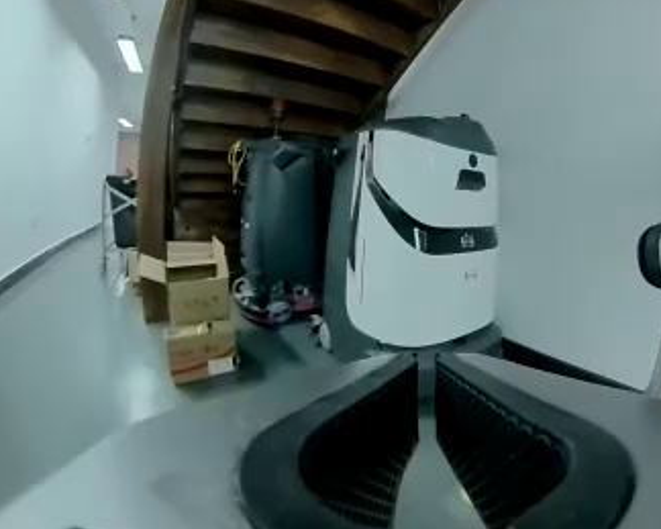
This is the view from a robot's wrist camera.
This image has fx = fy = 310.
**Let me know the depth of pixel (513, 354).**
126.0 cm

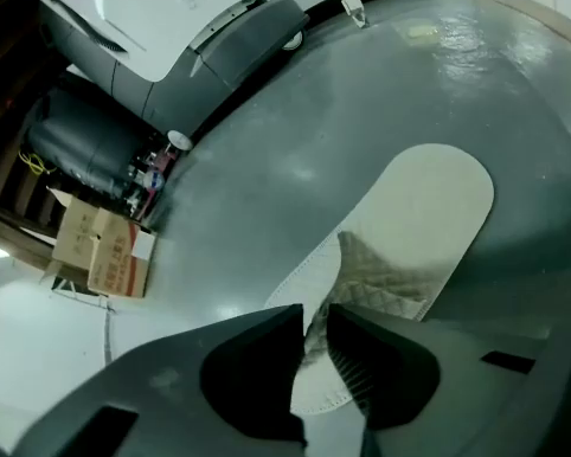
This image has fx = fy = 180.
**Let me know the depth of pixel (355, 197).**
15.9 cm

